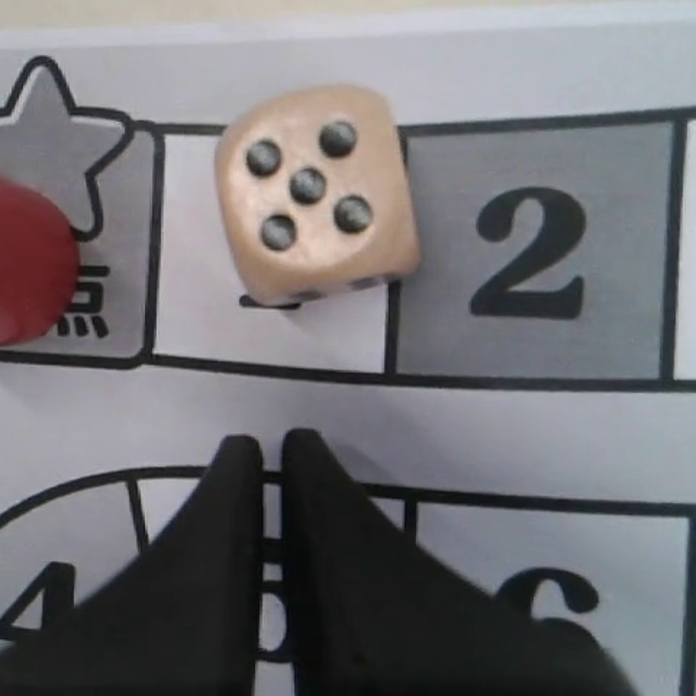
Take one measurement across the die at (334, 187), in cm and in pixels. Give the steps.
True size ≈ 2.8 cm
Edge pixels: (221, 212), (405, 173)
Apparent size = √((405 - 221)² + (212 - 173)²) = 188 px
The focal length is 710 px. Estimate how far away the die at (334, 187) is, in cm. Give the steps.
Distance = focal length × true size / apparent size = 710 × 2.8 / 188 = 10.6 cm
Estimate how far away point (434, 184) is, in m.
0.133
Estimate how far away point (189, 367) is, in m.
0.142
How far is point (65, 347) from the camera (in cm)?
14.7
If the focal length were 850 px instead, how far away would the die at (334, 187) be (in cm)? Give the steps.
Distance = focal length × true size / apparent size = 850 × 2.8 / 188 = 12.7 cm
